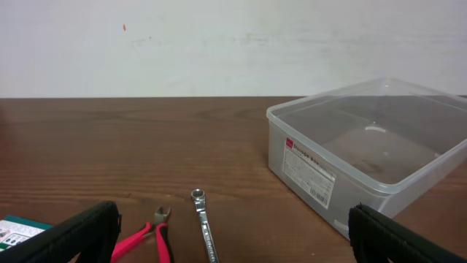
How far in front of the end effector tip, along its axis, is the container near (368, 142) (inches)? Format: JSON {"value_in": 12.7}
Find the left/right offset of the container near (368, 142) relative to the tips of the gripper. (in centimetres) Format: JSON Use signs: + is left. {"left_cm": -25.4}
